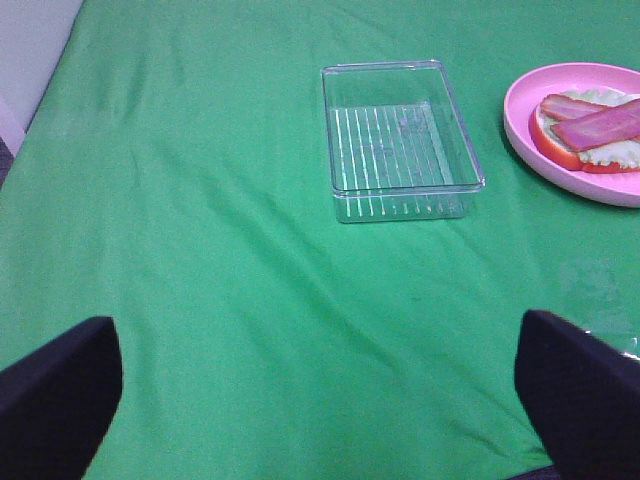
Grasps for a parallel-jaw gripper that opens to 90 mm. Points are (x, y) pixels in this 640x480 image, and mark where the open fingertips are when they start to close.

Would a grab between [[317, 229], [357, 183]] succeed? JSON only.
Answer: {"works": true}

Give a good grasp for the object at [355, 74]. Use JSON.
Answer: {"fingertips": [[312, 119], [341, 129]]}

